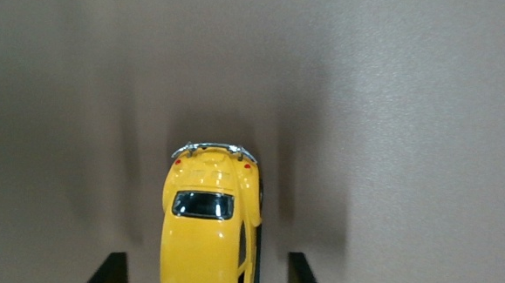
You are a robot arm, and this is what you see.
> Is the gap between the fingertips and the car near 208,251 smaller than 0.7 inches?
No.
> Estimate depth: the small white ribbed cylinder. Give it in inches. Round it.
I can't find the small white ribbed cylinder in this picture.
